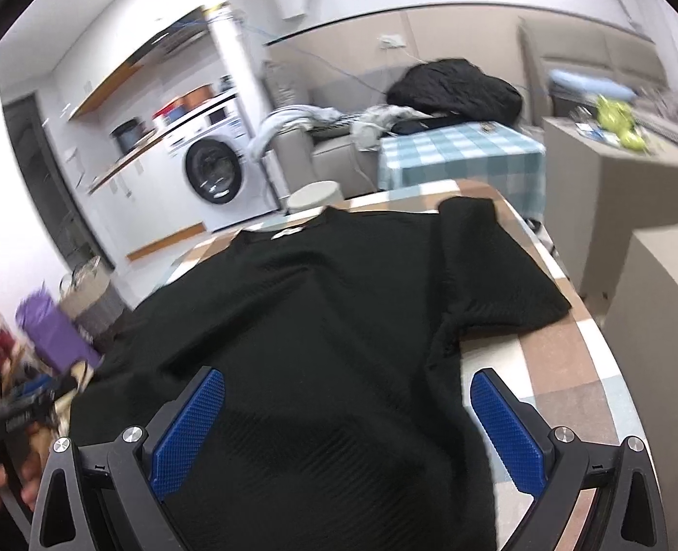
> For the spot at (206, 74) and the spot at (264, 419), whose distance to the camera is larger?
The spot at (206, 74).
> Need the camera-distance difference: the spot at (168, 136) minus the spot at (456, 278).
5.5 feet.
> Give me the range from the camera to the spot at (154, 147).
6.9 feet.
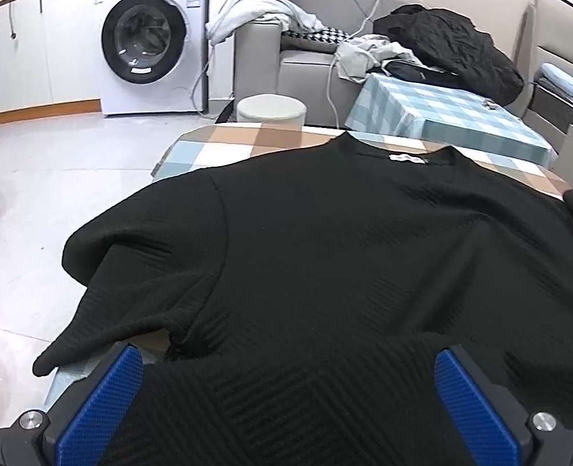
> For the spot at (4, 365) and the spot at (86, 293), whose distance to the camera is larger?
The spot at (4, 365).
> Need the camera-distance difference: the spot at (368, 6) minus the spot at (325, 50).
1.2 feet.
> Give me the range from the camera to the spot at (419, 37).
5.3 feet.
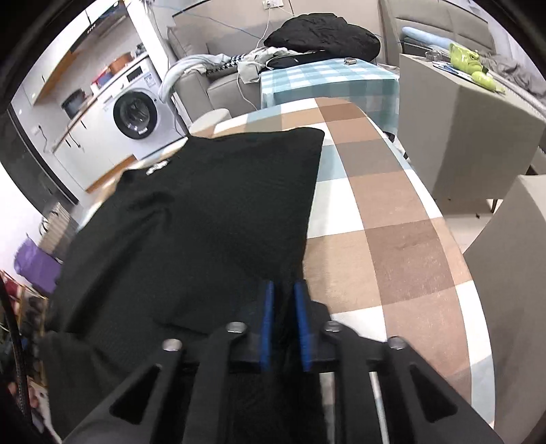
> For the spot at (431, 334) and the spot at (286, 183), whose distance to the camera is larger?
The spot at (286, 183).
> Need the camera-distance difference: the spot at (407, 134) minus the spot at (322, 137).
1.3 feet.
> Give me the range from the camera to the spot at (264, 204).
0.7 feet.
